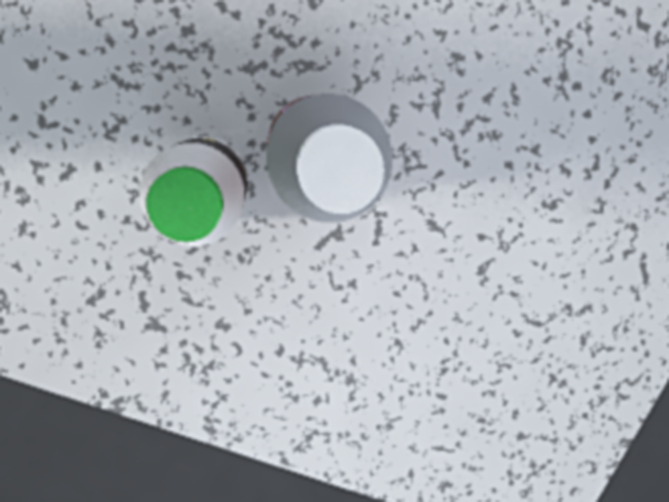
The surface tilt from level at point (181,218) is 0°.
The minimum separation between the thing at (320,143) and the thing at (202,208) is 0.5 inches.
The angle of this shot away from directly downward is 13°.
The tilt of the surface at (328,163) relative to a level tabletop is 0°.
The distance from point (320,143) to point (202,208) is 2.8 inches.
